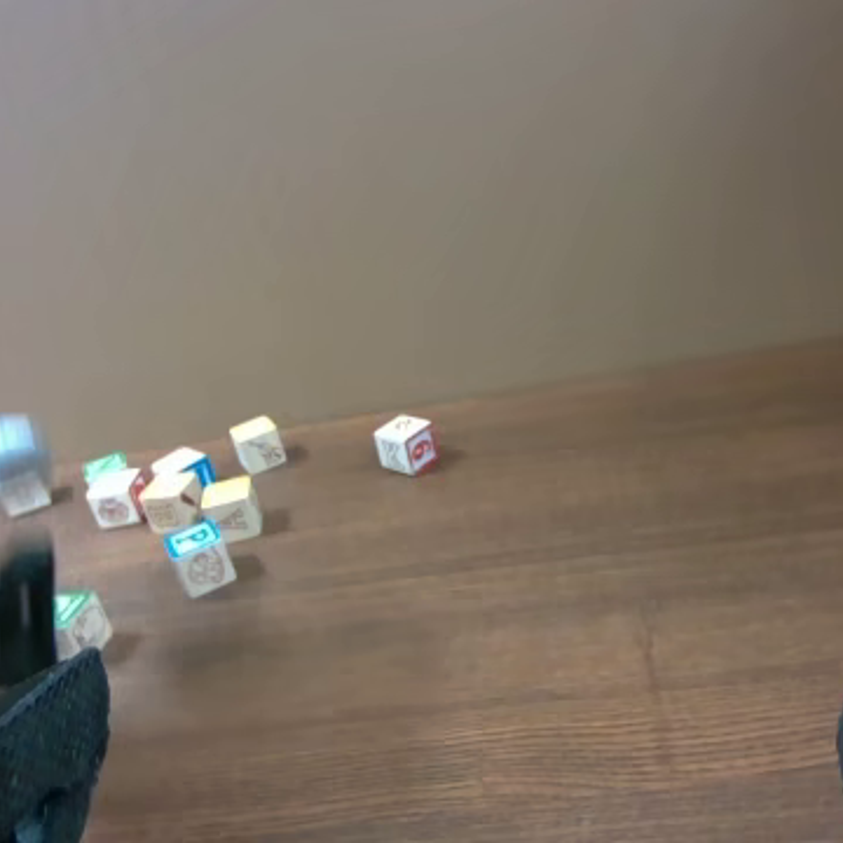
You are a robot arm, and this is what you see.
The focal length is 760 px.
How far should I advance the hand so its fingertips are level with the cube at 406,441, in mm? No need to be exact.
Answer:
Roughly 395 millimeters ahead of the tips.
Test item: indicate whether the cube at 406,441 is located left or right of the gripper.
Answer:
Left, that's it.
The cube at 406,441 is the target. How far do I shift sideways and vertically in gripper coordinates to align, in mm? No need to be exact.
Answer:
The gripper should go 50 millimeters left and 157 millimeters down.
